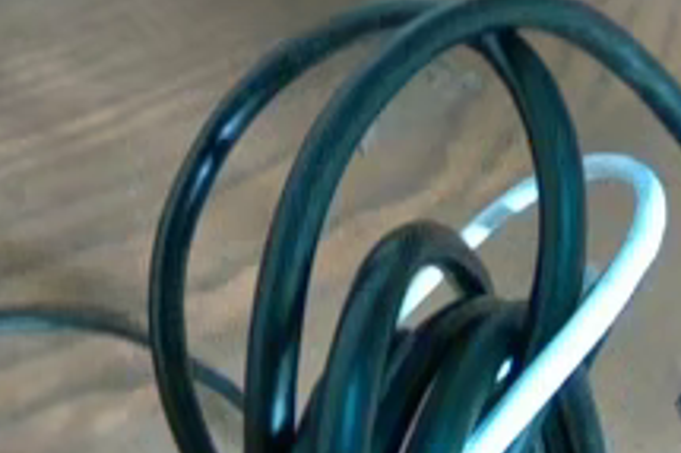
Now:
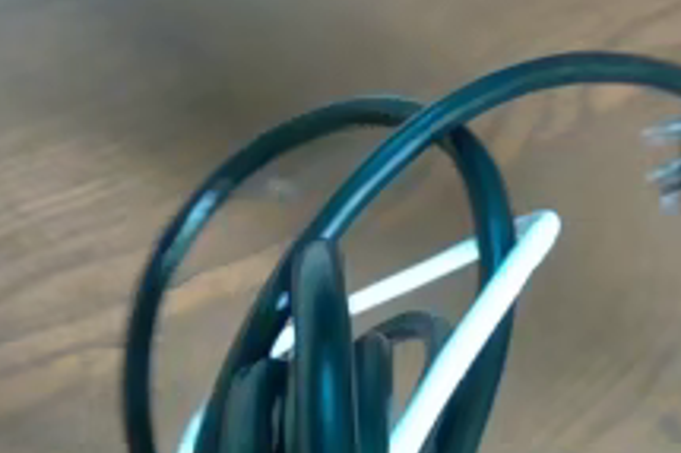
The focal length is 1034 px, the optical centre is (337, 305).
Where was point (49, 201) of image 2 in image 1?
[27, 135]
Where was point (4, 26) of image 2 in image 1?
out of view
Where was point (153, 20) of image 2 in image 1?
out of view
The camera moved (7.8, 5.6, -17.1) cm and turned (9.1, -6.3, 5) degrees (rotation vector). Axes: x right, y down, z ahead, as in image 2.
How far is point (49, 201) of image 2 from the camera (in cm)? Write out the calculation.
Match in image 1: (27, 135)
Lens distortion: small
Corrected for the turn = (27, 135) rotated by (-9.1, 6.3, -5) degrees = (144, 325)
Disparity in y = 325 - 201 = 124 px
Pixels from centre = 325 - 305 = 20 px
Depth = (focal length · move down - pixels from centre · move ahead) / disparity = (1034 · 5.6 - 20 · (-17.1)) / 124 = (5790.4 - (-342)) / 124 = 6132.4 / 124 = 49.5 cm
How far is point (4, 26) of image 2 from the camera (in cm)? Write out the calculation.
Match in image 1: out of view, so can't triangulate
Depth ≈ 52.9 cm
